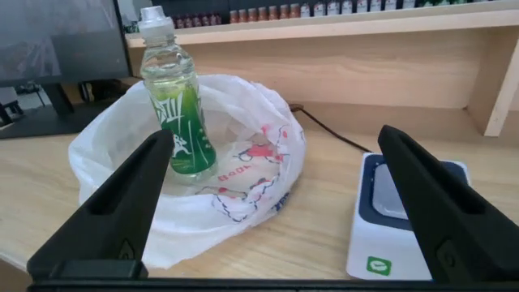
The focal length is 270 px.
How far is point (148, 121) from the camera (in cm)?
43.6
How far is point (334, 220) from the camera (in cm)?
30.8
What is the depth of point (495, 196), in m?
0.31
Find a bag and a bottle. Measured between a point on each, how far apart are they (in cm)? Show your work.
Bag: pixel (208, 210), depth ≈ 30.8 cm
Bottle: pixel (168, 73), depth ≈ 32.3 cm
Offset across the image ≈ 17.2 cm
Depth offset = 32.3 - 30.8 = 1.5 cm
Total distance = √(offset across the image² + depth offset²) = √(17.2² + 1.5²) = 17.3 cm
